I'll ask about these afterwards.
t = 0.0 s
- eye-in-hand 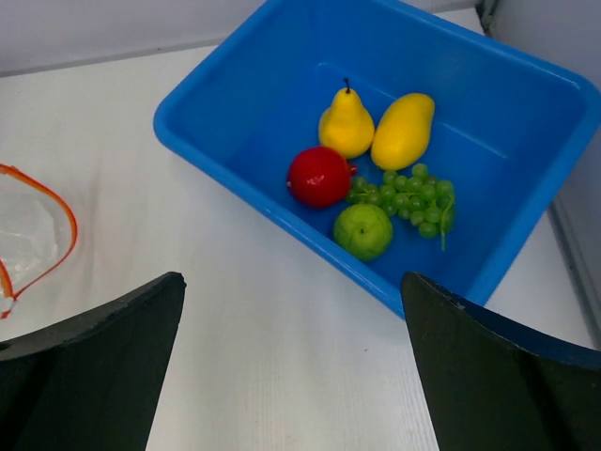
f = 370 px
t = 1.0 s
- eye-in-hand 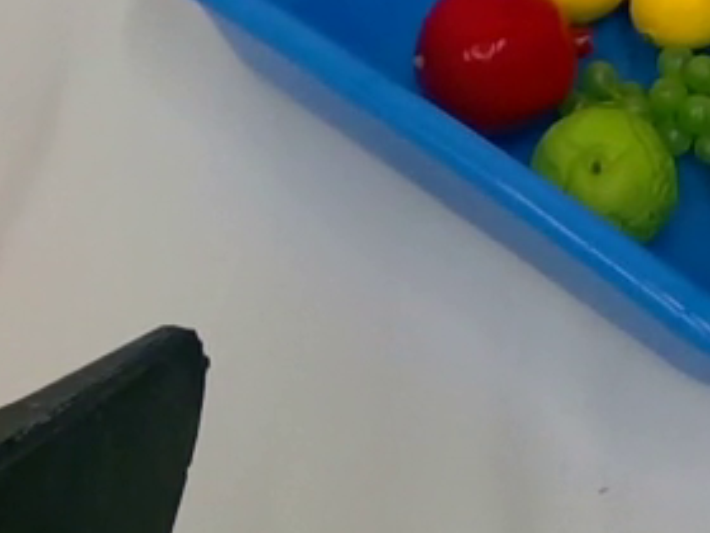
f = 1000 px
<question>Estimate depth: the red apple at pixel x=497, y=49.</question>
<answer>44.0 cm.</answer>
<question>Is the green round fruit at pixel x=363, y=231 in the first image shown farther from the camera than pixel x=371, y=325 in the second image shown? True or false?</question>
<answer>False.</answer>
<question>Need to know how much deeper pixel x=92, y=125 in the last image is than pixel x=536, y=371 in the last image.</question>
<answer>11.9 cm.</answer>
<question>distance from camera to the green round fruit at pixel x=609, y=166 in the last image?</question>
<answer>40.5 cm.</answer>
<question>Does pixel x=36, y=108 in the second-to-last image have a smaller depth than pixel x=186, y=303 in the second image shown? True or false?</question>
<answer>False.</answer>
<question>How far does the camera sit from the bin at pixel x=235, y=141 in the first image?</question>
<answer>51.5 cm.</answer>
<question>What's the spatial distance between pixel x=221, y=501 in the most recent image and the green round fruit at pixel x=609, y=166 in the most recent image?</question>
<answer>22.1 cm.</answer>
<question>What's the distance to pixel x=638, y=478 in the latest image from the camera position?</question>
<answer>41.4 cm.</answer>
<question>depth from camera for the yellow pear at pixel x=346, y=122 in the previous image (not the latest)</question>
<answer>44.7 cm.</answer>
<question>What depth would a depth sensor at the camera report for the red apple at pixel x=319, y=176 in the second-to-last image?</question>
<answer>41.7 cm.</answer>
